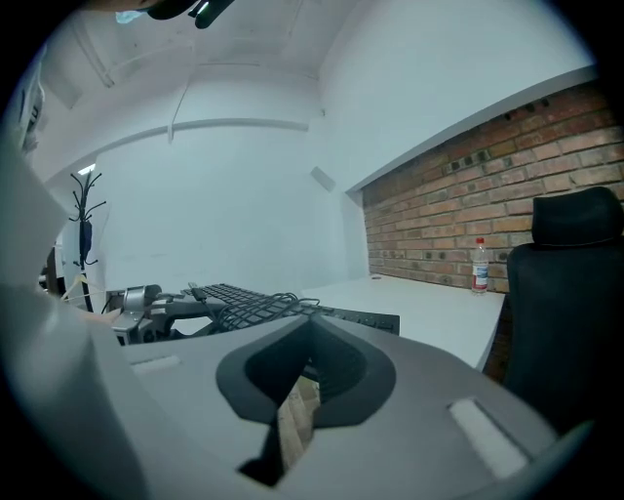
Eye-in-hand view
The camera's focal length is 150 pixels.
Input: From the camera, how far is the surface at (389, 340)?
Output: About 66 mm.
Input: What distance separates the surface at (214, 309) from the camera?
Output: About 169 mm.
Input: The surface at (330, 363) — depth?
Output: About 79 mm.
Input: How do the surface at (324, 372) and the surface at (212, 316) compare, which is closer to the camera?
Output: The surface at (324, 372).
Input: What's the distance to the surface at (220, 278) from the camera position?
Output: About 775 mm.
Input: Measure the straight-line distance from the surface at (324, 372) to the surface at (220, 278).
Output: About 889 mm.
